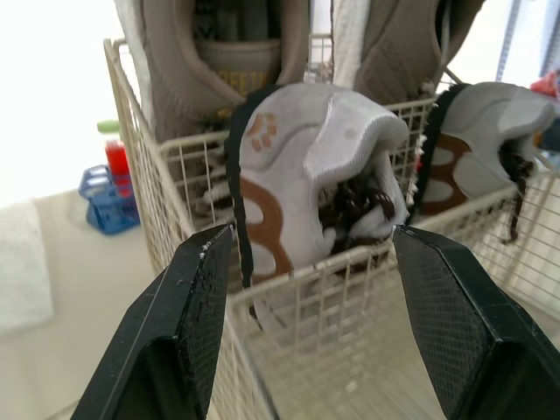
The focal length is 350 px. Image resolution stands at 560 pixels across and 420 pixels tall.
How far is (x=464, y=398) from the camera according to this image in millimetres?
64

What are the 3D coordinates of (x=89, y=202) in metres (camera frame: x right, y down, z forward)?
(-0.264, -0.007, 0.468)

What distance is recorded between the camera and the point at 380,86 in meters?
0.257

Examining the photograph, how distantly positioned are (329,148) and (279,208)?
0.114 ft

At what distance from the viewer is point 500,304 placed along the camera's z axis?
62mm

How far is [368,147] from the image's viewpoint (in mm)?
138

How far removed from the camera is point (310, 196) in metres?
0.148

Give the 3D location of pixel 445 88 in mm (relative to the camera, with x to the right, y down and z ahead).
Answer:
(120, -88, 254)

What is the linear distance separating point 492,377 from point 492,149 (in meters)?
0.206

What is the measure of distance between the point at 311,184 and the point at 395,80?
155mm

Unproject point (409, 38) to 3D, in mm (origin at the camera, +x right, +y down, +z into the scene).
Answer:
(87, -116, 237)

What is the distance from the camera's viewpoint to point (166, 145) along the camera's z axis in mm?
184

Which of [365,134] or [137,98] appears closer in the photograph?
[365,134]

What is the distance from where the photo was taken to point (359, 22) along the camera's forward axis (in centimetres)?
24.0

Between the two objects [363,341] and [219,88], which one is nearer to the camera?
[219,88]

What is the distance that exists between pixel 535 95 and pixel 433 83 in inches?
2.60

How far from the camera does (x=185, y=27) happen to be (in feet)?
0.510

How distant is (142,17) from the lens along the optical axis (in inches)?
6.51

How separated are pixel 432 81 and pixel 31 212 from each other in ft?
1.661

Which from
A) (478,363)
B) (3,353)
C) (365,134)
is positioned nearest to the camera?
(478,363)

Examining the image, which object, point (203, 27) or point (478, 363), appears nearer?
point (478, 363)

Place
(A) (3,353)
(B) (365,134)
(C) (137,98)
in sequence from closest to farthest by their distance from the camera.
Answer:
(B) (365,134) → (C) (137,98) → (A) (3,353)

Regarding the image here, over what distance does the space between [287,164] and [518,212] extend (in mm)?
191
